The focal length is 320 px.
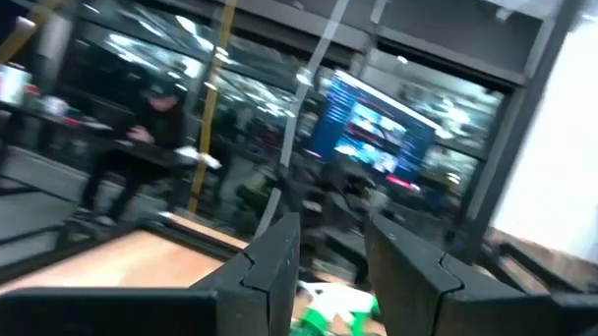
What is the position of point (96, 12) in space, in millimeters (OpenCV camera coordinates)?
(-2123, -1639, 3347)

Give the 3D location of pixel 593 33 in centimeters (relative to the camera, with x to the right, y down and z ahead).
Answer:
(286.7, -130.7, 305.9)

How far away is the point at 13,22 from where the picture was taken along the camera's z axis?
8.974 ft

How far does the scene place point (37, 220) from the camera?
2.498m

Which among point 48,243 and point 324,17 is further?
point 324,17

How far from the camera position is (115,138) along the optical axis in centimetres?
221.0

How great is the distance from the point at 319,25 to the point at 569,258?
11.883 ft

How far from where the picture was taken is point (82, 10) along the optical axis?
10.902 feet

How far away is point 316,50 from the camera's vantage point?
3.395 m

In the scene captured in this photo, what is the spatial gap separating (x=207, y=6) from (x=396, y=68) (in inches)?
84.78

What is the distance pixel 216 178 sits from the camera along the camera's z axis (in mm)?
3584

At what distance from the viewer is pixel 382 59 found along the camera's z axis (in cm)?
354.2

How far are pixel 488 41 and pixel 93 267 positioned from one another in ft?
12.355

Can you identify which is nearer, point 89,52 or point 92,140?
point 92,140

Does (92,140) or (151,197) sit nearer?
(92,140)

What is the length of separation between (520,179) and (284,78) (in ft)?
8.983

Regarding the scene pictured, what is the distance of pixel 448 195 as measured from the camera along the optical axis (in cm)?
377.0

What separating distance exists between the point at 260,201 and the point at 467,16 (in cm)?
283.3

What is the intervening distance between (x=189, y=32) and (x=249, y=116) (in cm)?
108.0

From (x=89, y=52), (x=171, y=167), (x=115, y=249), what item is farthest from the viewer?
(x=89, y=52)

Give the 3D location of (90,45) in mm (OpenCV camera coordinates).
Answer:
(-2148, -1266, 3289)

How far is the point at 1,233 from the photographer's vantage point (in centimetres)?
216.0

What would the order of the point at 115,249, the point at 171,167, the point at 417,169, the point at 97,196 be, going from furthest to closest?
the point at 97,196 → the point at 171,167 → the point at 417,169 → the point at 115,249
